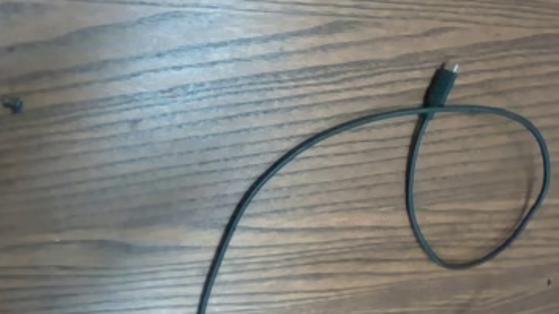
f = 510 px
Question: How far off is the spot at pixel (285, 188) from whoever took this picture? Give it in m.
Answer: 0.315 m

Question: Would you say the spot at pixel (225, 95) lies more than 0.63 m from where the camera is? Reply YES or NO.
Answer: NO

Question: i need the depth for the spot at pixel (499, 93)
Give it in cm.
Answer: 35.9 cm

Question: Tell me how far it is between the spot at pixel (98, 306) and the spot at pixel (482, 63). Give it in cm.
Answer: 29.0 cm

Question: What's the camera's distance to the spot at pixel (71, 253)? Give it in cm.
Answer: 28.0 cm

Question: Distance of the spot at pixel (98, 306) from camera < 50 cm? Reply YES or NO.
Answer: YES

